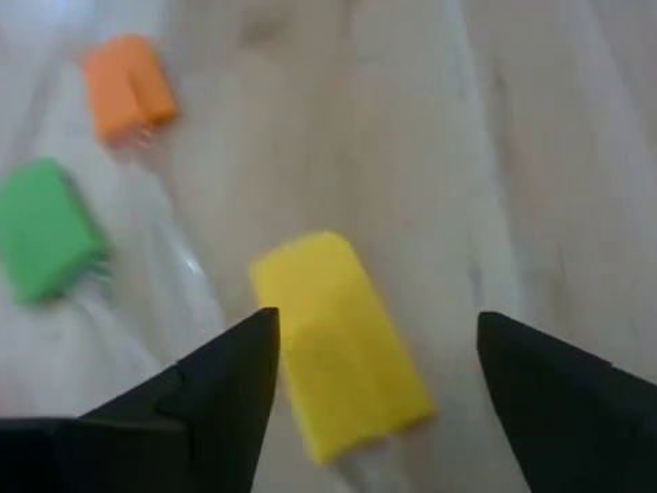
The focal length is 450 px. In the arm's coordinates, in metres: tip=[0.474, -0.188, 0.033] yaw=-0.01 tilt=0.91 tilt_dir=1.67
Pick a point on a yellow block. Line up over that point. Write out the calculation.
Yellow block: at (338, 344)
Where the gripper would land: (381, 336)
Gap right in the image ≈ -0.012 m
Gap up in the image ≈ -0.001 m
Image right, in the arm's axes = (cos(yaw), sin(yaw)) = (cos(-0.01), sin(-0.01)) = (1.000, -0.010)
Image up, in the arm's axes = (-sin(yaw), cos(yaw)) = (0.010, 1.000)
Move = gap right × image right + gap up × image up = -0.012 × (1.000, -0.010) + (-0.001) × (0.010, 1.000) = (-0.012, -0.001) m
New position = tip + move = (0.474, -0.188) + (-0.012, -0.001) = (0.462, -0.189) m
Distance to move = √((-0.012)² + (-0.001)²) = 0.012 m
Already lined up (within 0.02 m)? 0.012 < 0.02, so yes
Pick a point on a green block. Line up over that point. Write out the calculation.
Green block: at (43, 228)
Where the gripper would land: (381, 336)
Gap right in the image ≈ -0.114 m
Gap up in the image ≈ 0.045 m
Image right, in the arm's axes = (cos(yaw), sin(yaw)) = (cos(-0.01), sin(-0.01)) = (1.000, -0.010)
Image up, in the arm's axes = (-sin(yaw), cos(yaw)) = (0.010, 1.000)
Move = gap right × image right + gap up × image up = -0.114 × (1.000, -0.010) + 0.045 × (0.010, 1.000) = (-0.114, 0.046) m
New position = tip + move = (0.474, -0.188) + (-0.114, 0.046) = (0.360, -0.142) m
Distance to move = √((-0.114)² + 0.046²) = 0.123 m
Already lined up (within 0.02 m)? 0.123 ≥ 0.02, so no
